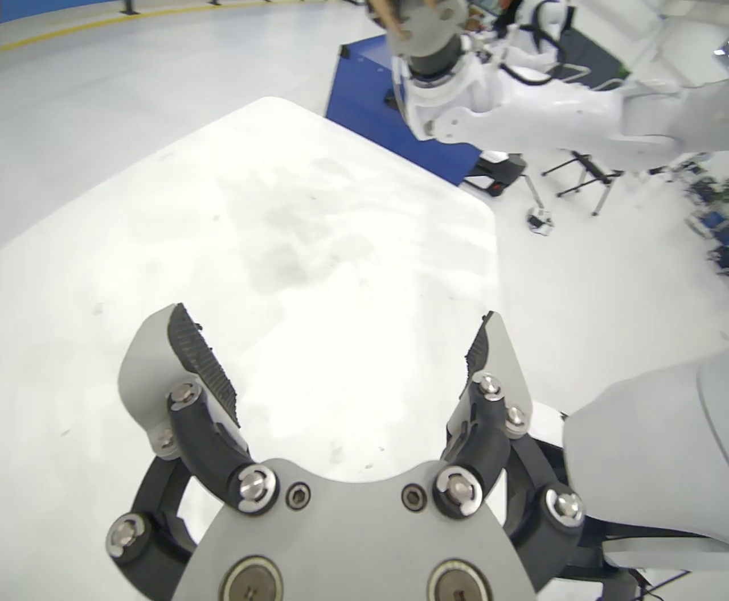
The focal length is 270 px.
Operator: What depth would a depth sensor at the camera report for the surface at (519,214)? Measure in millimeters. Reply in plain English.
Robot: Looking through the camera, the surface at (519,214) is about 2444 mm away.
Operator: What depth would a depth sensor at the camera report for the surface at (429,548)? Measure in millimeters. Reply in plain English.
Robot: Looking through the camera, the surface at (429,548) is about 50 mm away.
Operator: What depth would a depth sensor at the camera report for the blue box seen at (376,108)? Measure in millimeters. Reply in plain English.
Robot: Looking through the camera, the blue box seen at (376,108) is about 642 mm away.
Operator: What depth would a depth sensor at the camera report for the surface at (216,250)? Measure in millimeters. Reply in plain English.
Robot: Looking through the camera, the surface at (216,250) is about 334 mm away.
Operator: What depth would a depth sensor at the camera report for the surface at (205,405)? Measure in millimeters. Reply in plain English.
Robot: Looking through the camera, the surface at (205,405) is about 76 mm away.
